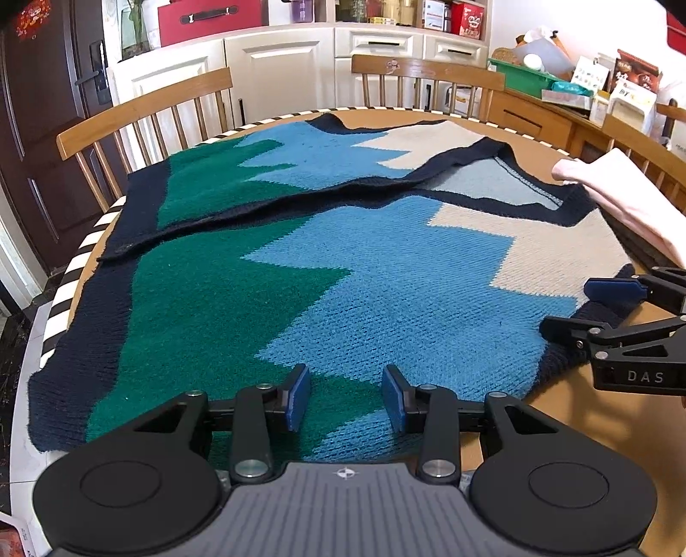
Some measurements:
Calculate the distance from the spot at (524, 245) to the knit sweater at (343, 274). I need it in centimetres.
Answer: The distance is about 16.6 centimetres.
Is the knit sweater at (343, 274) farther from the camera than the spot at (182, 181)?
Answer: no
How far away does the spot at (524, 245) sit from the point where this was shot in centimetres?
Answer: Looks like 25.1 centimetres.
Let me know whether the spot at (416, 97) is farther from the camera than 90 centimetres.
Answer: yes
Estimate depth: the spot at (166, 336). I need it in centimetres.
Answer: That's 17.8 centimetres.
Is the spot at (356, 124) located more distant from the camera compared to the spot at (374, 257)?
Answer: yes
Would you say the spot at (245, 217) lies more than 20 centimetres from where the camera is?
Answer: yes
